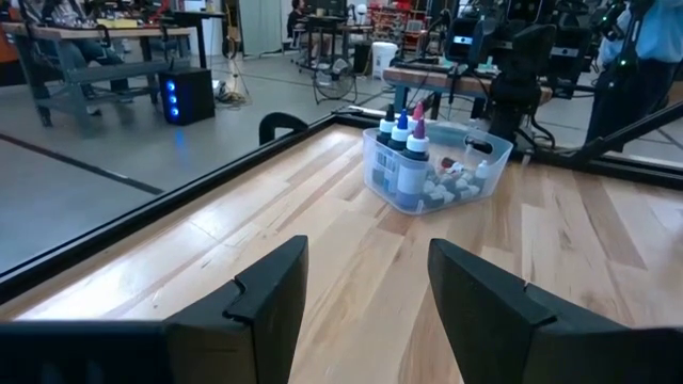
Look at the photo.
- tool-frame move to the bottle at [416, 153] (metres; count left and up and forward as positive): [-0.08, -0.05, 0.34]
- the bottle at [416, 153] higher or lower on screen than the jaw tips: higher
